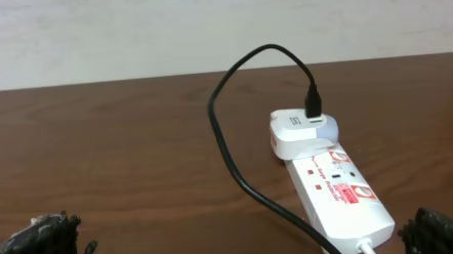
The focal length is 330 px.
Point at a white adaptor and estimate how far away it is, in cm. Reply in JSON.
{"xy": [347, 215], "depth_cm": 28.1}
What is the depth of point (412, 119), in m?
0.46
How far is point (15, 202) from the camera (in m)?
0.35
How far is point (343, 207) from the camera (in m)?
0.29
